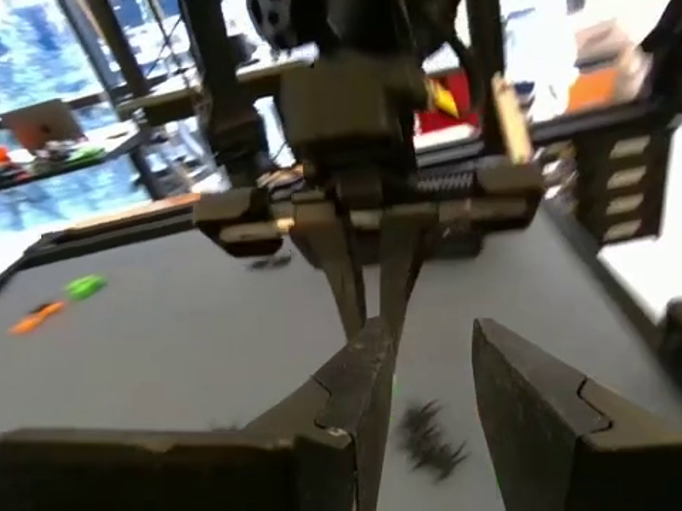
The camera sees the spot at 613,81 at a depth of 276.6 centimetres.
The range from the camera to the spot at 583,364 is 29.8 centimetres.
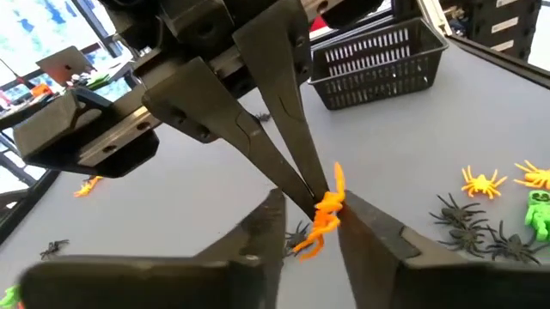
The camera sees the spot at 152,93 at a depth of 10.3 centimetres.
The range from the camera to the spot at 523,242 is 17.7 centimetres.
